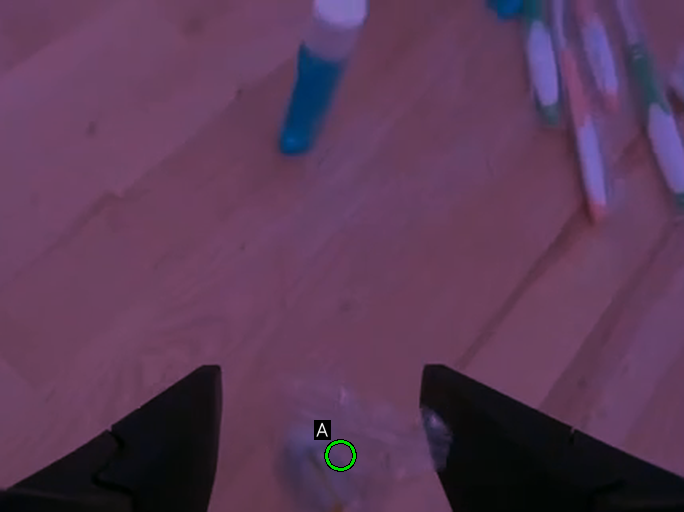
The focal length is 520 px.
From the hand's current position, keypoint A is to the right.
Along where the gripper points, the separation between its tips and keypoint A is four inches.
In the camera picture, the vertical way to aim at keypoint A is down.
